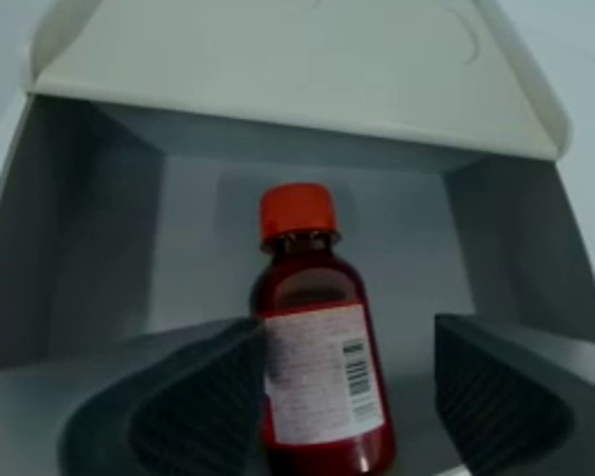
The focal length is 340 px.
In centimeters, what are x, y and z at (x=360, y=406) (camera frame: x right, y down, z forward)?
(1.8, 5.2, 10.3)

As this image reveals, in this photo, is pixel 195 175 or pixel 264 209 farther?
pixel 195 175

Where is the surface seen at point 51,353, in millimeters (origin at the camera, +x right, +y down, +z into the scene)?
(-90, 45, 117)

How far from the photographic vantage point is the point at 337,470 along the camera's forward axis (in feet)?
0.383

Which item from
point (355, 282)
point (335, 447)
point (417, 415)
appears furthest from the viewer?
point (417, 415)

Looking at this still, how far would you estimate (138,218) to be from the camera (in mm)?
140

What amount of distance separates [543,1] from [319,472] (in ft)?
1.640

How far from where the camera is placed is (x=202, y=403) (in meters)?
0.079

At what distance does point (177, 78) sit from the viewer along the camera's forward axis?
0.103m

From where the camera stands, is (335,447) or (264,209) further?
(264,209)

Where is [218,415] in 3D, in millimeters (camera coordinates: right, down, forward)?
(-20, 45, 86)

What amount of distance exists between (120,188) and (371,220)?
0.383 feet

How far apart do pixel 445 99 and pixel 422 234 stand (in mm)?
72

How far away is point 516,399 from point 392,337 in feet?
0.306

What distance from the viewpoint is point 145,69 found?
0.333 feet

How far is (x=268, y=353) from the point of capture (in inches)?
4.74

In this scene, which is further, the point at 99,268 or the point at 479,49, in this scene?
the point at 479,49

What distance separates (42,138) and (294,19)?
0.352ft

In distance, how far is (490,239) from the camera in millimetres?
184

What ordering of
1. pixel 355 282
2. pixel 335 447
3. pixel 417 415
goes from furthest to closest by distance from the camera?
1. pixel 417 415
2. pixel 355 282
3. pixel 335 447

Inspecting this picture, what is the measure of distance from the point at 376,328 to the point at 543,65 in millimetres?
370

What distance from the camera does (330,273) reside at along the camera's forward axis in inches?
4.56

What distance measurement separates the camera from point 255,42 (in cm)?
11.6
